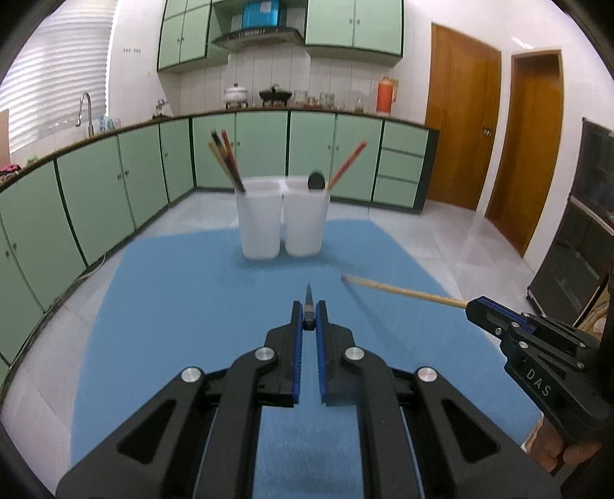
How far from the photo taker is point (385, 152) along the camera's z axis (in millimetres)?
1665

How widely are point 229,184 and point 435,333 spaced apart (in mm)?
2102

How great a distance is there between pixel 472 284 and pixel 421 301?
1152mm

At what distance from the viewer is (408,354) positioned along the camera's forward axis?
0.253 metres

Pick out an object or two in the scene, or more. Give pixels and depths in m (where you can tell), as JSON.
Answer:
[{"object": "wooden chopstick", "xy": [403, 292]}, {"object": "black chopstick", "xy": [309, 298]}, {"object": "blue tabletop", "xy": [184, 307], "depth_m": 0.294}]

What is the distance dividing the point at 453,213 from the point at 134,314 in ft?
8.415

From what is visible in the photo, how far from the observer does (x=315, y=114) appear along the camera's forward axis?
158.4 centimetres

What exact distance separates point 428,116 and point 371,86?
2.099ft

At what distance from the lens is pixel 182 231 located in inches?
57.19

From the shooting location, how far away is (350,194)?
191.1cm

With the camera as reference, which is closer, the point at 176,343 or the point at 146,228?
the point at 176,343

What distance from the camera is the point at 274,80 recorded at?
1.894 m

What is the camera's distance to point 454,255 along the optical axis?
140.0cm

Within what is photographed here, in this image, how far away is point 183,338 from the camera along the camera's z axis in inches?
9.90

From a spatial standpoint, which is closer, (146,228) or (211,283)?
(211,283)

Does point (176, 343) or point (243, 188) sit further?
point (243, 188)

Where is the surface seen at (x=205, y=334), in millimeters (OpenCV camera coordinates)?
(-129, 104, 262)

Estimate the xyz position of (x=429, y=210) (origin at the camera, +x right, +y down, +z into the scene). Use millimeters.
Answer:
(1178, -397, 2050)
